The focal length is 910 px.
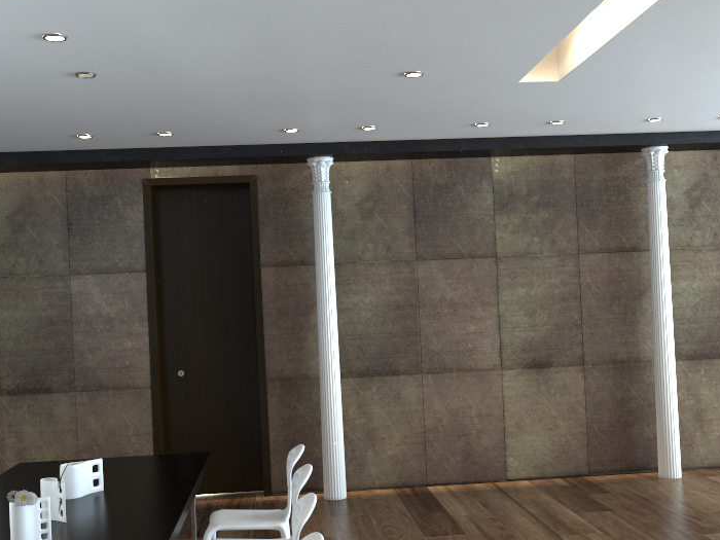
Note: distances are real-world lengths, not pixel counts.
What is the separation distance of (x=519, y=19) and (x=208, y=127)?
2.95m

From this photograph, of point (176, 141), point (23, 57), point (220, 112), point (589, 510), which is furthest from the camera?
point (176, 141)

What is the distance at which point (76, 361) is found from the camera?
25.6ft

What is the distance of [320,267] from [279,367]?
38.3 inches

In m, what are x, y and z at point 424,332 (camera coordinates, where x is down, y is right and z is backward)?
(0.56, 0.57, -8.07)

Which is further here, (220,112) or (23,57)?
(220,112)

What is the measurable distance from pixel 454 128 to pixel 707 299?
298 centimetres

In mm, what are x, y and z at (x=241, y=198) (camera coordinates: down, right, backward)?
(-645, -1067, -8211)

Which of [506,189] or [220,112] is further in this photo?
[506,189]

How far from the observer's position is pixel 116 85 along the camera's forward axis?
546cm

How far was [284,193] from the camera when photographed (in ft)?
26.3

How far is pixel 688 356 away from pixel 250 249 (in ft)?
13.4

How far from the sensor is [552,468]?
320 inches

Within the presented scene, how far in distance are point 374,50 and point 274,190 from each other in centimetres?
317

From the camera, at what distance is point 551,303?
818 cm

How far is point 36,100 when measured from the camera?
572 cm

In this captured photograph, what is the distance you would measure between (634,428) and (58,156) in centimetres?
551

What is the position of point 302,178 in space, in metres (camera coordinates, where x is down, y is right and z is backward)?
(-0.80, -0.50, -8.04)

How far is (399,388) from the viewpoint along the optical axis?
26.3 ft

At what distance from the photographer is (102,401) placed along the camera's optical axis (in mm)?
7793

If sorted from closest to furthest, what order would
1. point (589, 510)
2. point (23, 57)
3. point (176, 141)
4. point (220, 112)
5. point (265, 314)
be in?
point (23, 57) → point (220, 112) → point (589, 510) → point (176, 141) → point (265, 314)

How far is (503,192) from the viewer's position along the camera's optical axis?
819 cm

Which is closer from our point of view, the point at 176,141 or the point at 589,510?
the point at 589,510
